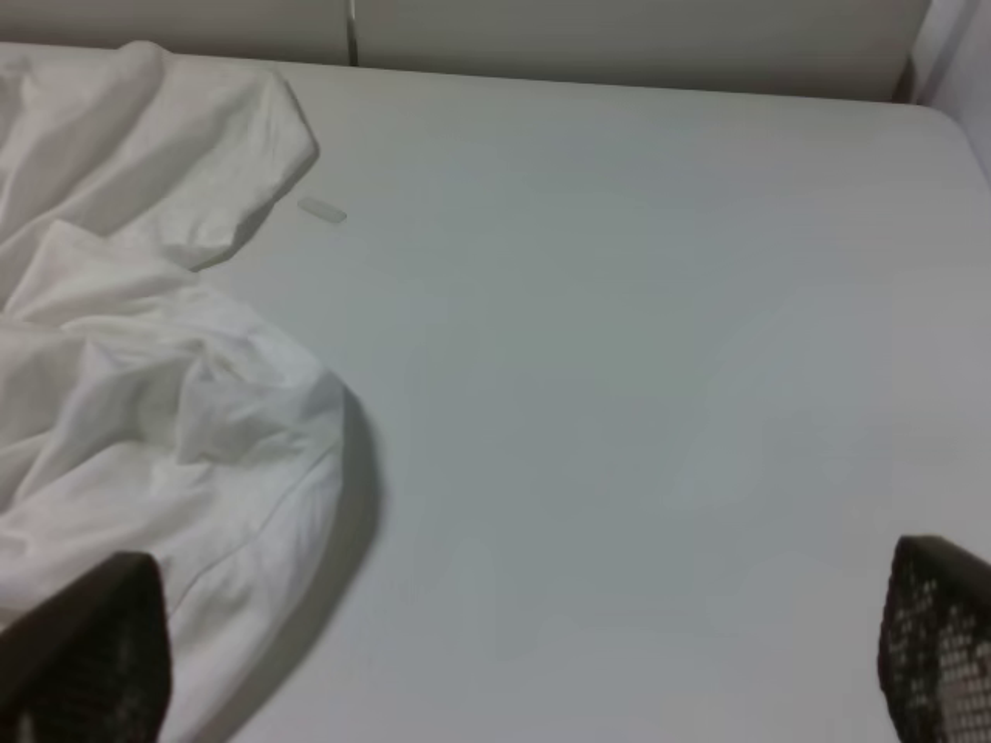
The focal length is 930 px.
the shirt located at (140, 401) L/R	Left
viewer distance to the shirt located at (140, 401)	418 mm
